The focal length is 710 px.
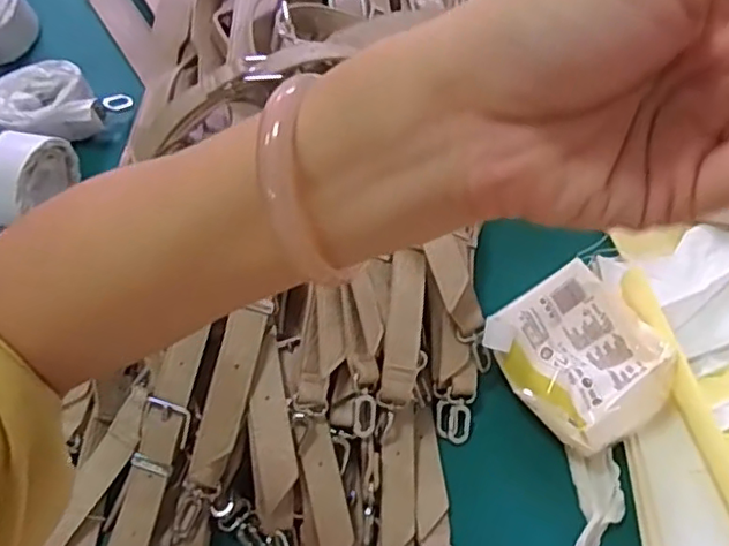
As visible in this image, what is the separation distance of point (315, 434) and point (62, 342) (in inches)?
9.70

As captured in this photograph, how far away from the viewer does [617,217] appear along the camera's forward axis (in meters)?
0.171

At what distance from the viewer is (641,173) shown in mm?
170

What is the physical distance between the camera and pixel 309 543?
47.8cm

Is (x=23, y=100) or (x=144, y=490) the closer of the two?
(x=144, y=490)

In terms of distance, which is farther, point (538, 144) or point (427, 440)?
point (427, 440)

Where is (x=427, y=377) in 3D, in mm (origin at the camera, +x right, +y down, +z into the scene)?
(47, 78, 527)

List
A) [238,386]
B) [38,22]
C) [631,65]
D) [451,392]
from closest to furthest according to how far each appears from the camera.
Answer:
[631,65] < [238,386] < [451,392] < [38,22]

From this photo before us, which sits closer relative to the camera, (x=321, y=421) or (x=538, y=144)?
(x=538, y=144)

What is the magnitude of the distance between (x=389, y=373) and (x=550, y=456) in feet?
0.459

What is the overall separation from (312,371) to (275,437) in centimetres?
5.0

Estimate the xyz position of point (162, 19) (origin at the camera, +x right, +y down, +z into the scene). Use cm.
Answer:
(-21.0, -26.5, 74.9)

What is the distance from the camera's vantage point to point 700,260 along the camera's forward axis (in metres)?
0.591

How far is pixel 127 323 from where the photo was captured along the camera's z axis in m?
0.264

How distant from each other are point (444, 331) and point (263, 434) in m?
0.153

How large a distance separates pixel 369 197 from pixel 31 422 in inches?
7.02

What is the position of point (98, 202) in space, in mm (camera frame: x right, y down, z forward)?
(-91, -24, 248)

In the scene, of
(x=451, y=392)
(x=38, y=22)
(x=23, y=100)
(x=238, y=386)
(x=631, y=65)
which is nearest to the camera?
(x=631, y=65)

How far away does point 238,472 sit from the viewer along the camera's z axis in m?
0.501

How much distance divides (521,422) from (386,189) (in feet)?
1.291

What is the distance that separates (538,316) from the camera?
0.528 metres

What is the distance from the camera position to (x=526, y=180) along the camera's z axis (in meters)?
0.166

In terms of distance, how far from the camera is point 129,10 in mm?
800
